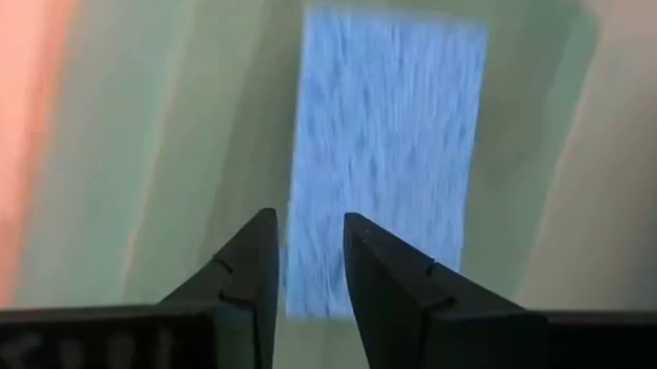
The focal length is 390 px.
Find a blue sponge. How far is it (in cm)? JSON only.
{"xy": [392, 63], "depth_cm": 11.8}
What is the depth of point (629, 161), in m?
0.15
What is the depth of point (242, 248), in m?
0.08
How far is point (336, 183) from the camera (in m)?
0.12
